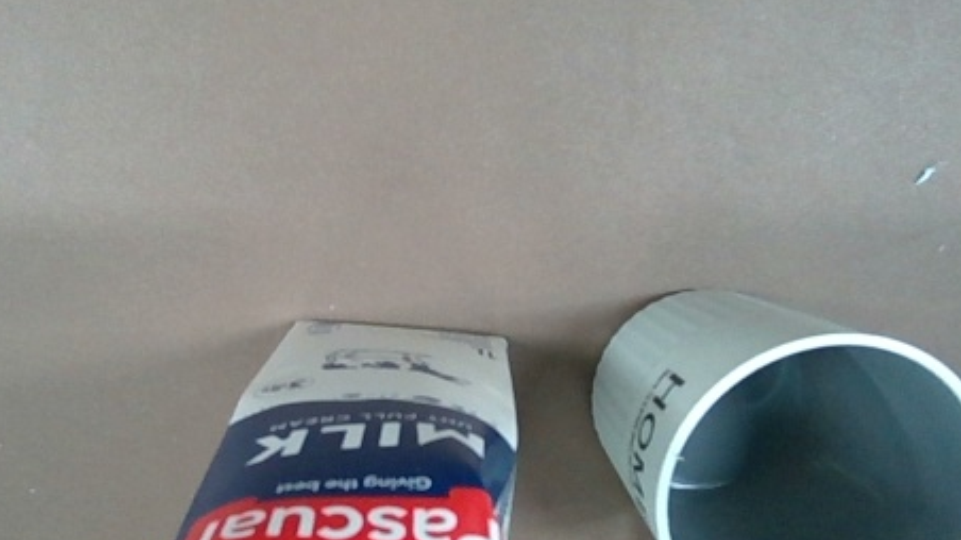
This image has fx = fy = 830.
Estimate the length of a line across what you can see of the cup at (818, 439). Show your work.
Real size ≈ 7.7 cm
Edges: (652, 529), (948, 370)
Size in the image = √((948 - 652)² + (529 - 370)²) = 336 px
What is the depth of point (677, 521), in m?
0.27
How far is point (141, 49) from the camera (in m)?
0.27
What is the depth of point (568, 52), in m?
0.27
